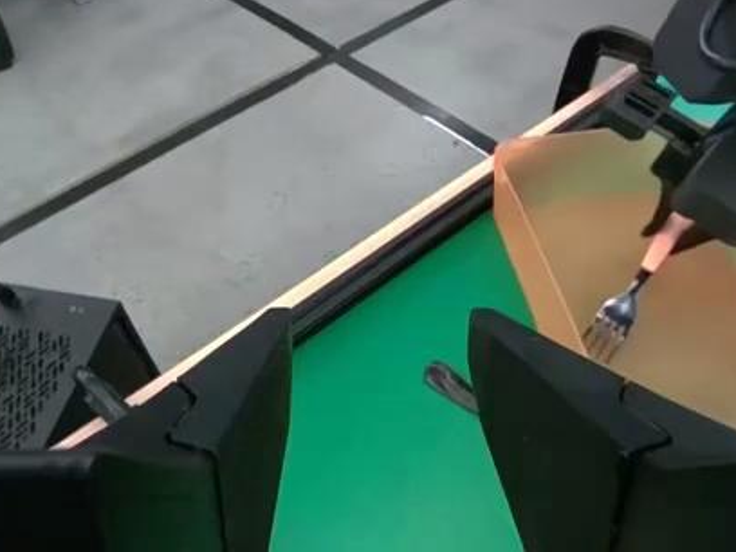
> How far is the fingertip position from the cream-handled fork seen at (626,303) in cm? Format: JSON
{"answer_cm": 38.2}
